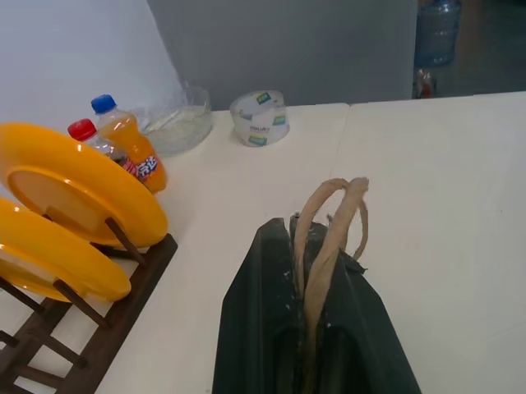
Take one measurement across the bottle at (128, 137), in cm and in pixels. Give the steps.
Physical size ≈ 15.5 cm
Edge pixels: (94, 98), (166, 180)
Size in pixels = √((166 − 94)² + (180 − 98)²) = 109 px
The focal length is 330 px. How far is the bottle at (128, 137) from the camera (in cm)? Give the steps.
Depth = focal length × physical size / size in pixels = 330 × 15.5 / 109 = 46.9 cm
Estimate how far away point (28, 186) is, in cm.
31.4
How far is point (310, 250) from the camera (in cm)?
7.2
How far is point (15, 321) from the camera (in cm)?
37.5
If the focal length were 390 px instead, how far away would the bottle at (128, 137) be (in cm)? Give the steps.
Depth = focal length × physical size / size in pixels = 390 × 15.5 / 109 = 55.5 cm
